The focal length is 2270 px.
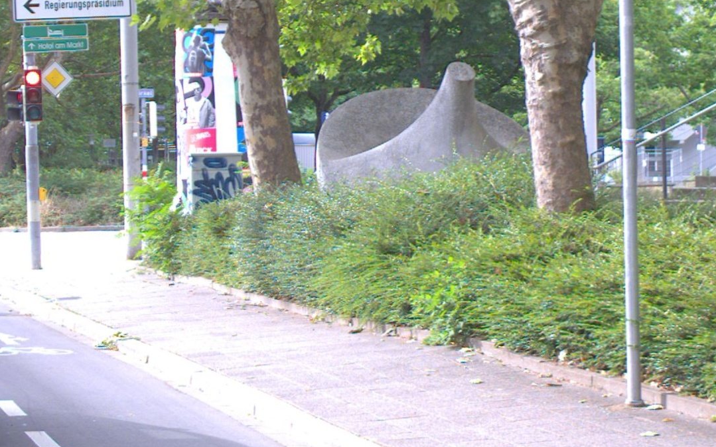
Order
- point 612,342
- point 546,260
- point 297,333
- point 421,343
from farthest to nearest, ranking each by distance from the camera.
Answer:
point 297,333 > point 421,343 > point 546,260 > point 612,342

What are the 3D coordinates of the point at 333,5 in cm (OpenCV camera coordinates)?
(-32, -284, 2984)

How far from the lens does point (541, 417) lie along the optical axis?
517 inches

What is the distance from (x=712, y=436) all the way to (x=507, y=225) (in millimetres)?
7383

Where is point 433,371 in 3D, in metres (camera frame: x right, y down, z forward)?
(0.52, 1.01, 15.74)

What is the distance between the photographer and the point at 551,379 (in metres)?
15.0

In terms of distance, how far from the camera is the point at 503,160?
2101 centimetres

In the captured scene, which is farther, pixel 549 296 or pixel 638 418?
pixel 549 296

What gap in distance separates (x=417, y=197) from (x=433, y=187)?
0.20 m

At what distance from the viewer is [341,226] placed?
2103 cm

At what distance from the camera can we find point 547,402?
542 inches

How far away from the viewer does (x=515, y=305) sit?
1586 cm

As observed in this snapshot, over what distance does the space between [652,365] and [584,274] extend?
2.22 m

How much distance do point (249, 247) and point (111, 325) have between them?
2474 millimetres

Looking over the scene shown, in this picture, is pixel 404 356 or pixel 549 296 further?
pixel 404 356

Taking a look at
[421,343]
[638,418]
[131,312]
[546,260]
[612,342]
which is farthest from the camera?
[131,312]

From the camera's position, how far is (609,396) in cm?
1394

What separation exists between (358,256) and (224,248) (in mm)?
7224

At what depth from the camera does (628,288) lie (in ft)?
47.6

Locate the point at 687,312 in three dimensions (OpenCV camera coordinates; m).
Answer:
(1.95, 0.53, 13.55)

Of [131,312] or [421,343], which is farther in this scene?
[131,312]

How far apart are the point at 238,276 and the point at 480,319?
950cm

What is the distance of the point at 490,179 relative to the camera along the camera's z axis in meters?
19.9
